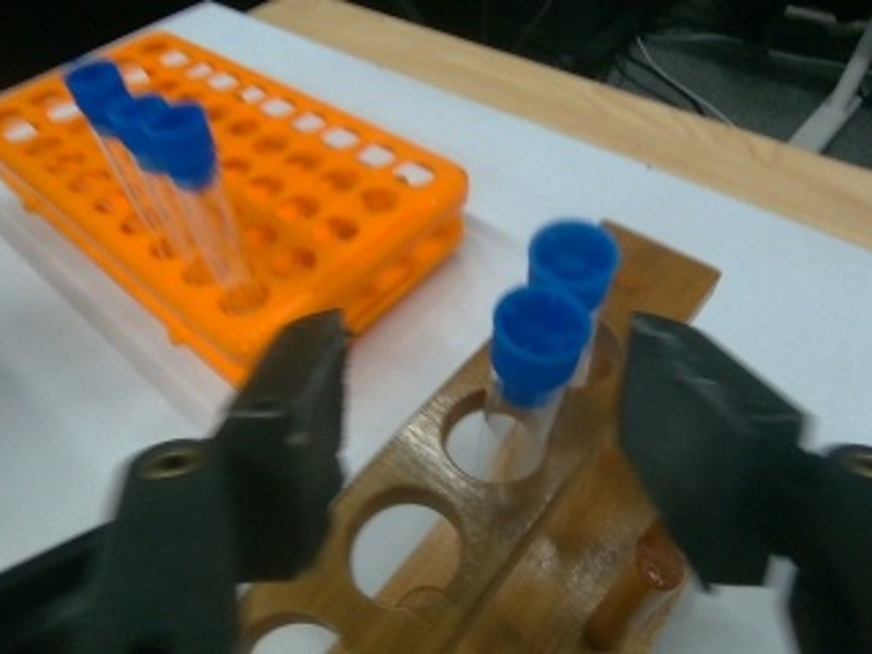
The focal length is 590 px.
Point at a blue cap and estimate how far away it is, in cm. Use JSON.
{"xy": [538, 317], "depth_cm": 10.0}
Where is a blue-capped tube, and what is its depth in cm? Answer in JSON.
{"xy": [178, 129], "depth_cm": 15.0}
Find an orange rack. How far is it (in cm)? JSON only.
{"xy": [347, 197], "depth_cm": 24.0}
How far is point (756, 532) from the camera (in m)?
0.069
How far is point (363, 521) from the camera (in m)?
0.119
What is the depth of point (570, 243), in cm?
11.0
